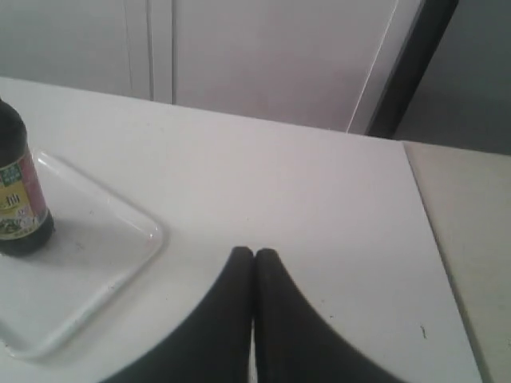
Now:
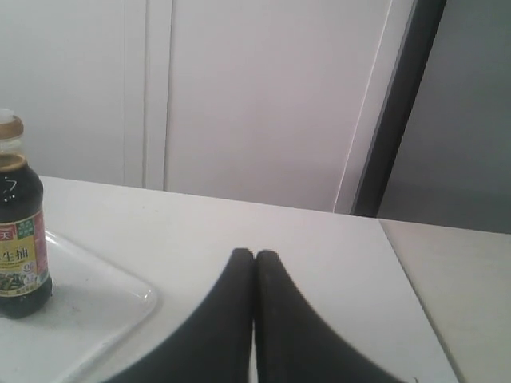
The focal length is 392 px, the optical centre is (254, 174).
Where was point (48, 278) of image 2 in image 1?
[47, 217]
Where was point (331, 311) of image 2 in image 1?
[343, 252]
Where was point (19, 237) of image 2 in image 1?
[6, 184]
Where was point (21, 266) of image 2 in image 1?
[15, 212]
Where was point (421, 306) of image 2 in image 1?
[438, 246]
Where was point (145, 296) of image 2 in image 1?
[151, 234]
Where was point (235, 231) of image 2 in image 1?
[246, 157]
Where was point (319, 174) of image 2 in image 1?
[341, 77]
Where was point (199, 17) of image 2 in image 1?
out of view
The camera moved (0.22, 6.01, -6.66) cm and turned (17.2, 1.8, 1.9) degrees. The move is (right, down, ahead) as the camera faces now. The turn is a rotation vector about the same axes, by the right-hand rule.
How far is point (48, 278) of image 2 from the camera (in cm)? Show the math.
In image 1: (47, 217)
Lens distortion: small
With the camera's turn undone = (47, 217) rotated by (-17.2, -1.8, -1.9) degrees = (16, 354)
Shift in y = 354 - 278 = 76 px
Pixels from centre = 354 - 174 = 180 px
Depth = (focal length * move down - pixels from centre * move ahead) / shift = (392 * 6.01 - 180 * (-6.66)) / 76 = (2355.92 - (-1198.8)) / 76 = 3554.72 / 76 = 46.8 cm
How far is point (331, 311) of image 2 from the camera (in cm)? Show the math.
In image 1: (343, 252)
Lens distortion: small
With the camera's turn undone = (343, 252) rotated by (-17.2, -1.8, -1.9) degrees = (344, 382)
Shift in y = 382 - 311 = 71 px
Pixels from centre = 382 - 174 = 208 px
Depth = (focal length * move down - pixels from centre * move ahead) / shift = (392 * 6.01 - 208 * (-6.66)) / 71 = (2355.92 - (-1385.28)) / 71 = 3741.2 / 71 = 52.7 cm
